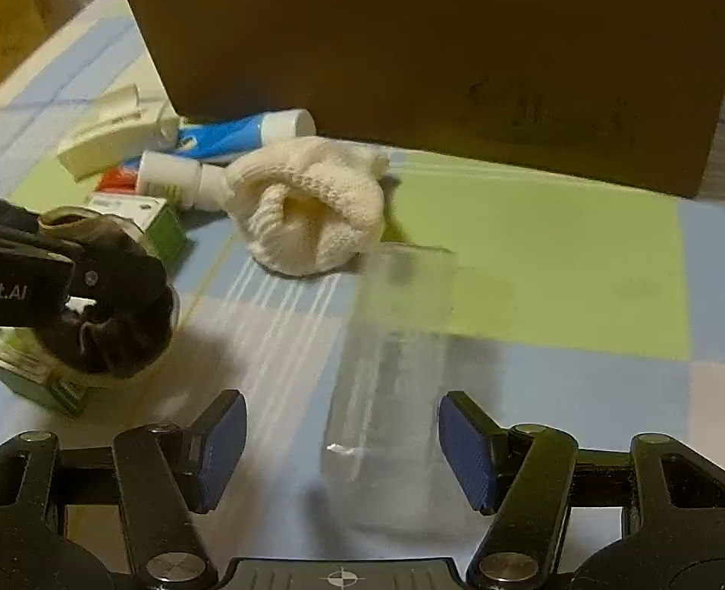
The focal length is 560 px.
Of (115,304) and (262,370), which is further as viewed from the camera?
(262,370)

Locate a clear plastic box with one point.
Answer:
[390,349]

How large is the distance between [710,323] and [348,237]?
0.530 ft

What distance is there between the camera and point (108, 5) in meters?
0.595

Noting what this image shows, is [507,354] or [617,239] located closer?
[507,354]

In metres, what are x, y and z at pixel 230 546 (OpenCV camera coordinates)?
(-0.047, 0.091, 0.188)

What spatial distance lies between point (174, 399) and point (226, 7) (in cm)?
20.9

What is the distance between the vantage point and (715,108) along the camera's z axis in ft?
0.683

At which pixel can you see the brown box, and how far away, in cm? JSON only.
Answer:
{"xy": [443, 47], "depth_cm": 25.0}

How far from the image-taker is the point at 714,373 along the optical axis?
0.638 ft

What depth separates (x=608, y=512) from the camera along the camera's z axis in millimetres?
161

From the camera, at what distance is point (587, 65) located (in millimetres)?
224

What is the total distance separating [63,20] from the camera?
3.603 ft

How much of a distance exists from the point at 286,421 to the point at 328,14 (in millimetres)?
194

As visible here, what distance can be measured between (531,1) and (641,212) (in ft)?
0.374

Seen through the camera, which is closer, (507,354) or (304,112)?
(507,354)

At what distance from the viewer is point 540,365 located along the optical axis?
0.215 m

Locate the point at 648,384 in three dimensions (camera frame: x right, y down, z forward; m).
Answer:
(0.111, 0.036, 0.199)

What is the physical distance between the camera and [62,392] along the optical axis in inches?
8.73
